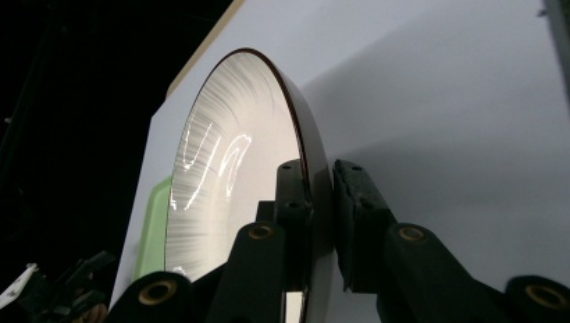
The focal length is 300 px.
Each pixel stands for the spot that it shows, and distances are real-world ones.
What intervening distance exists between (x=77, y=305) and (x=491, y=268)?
57.0cm

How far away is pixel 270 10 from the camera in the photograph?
13.45 inches

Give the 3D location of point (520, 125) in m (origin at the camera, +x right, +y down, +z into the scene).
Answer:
(0.097, -0.015, 0.122)

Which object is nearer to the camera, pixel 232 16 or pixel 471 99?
pixel 471 99

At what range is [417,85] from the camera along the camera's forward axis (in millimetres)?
166

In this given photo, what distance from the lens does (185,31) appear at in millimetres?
1263

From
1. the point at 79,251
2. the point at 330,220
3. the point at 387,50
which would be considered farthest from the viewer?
the point at 79,251

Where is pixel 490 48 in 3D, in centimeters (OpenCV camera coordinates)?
(9.6, -5.3, 13.9)

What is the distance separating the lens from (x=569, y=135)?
10.9 centimetres

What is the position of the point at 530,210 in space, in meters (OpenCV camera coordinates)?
(0.094, 0.019, 0.114)

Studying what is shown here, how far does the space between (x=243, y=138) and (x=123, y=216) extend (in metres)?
1.108

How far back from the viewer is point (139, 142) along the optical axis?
1144mm

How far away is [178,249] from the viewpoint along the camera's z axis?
0.205 metres

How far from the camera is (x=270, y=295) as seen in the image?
0.163 feet

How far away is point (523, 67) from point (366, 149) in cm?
8.5

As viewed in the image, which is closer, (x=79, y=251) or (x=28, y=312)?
(x=28, y=312)

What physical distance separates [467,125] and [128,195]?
3.908ft

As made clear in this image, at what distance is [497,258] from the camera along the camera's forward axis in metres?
0.119

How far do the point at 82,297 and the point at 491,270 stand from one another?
0.587 meters

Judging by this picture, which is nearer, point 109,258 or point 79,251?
point 109,258

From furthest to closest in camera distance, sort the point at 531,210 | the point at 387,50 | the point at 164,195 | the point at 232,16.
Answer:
the point at 164,195
the point at 232,16
the point at 387,50
the point at 531,210

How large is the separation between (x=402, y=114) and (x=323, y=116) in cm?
6.8

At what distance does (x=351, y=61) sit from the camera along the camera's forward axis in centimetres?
21.3
